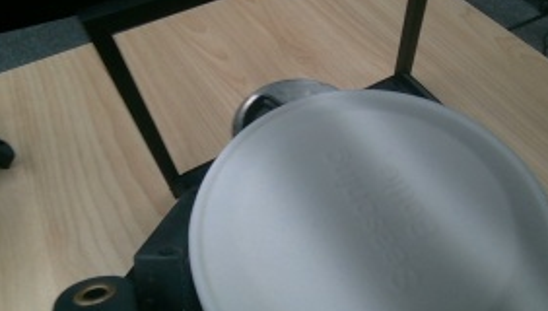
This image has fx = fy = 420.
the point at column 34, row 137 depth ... 35.9 cm
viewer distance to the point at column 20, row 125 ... 36.8 cm
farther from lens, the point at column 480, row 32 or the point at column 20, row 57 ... The point at column 20, row 57
